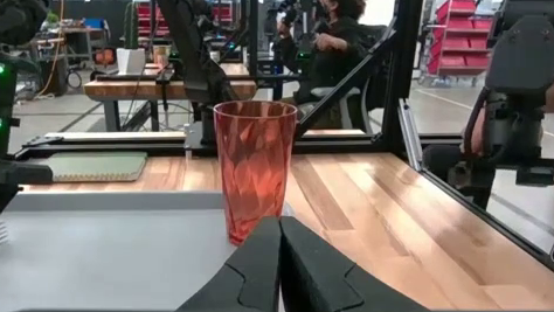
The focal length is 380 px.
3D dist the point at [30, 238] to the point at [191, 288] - 228 mm
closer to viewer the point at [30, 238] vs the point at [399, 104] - The point at [30, 238]
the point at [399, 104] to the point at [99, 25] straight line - 4893 mm
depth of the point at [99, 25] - 4661 mm
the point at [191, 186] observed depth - 603 mm
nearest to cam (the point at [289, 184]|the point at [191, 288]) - The point at [191, 288]
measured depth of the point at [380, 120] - 821 mm
